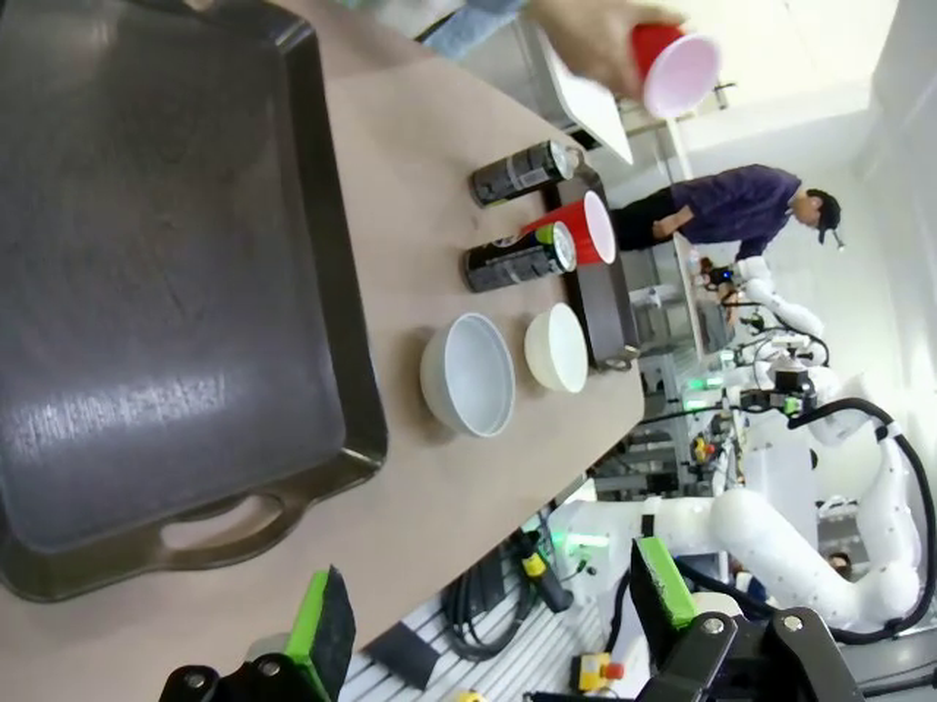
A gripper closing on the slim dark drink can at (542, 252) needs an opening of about 4 cm.
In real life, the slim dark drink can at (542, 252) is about 12 cm long.
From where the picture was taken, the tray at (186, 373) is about 28 cm away.
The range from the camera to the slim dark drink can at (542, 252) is 51 cm.
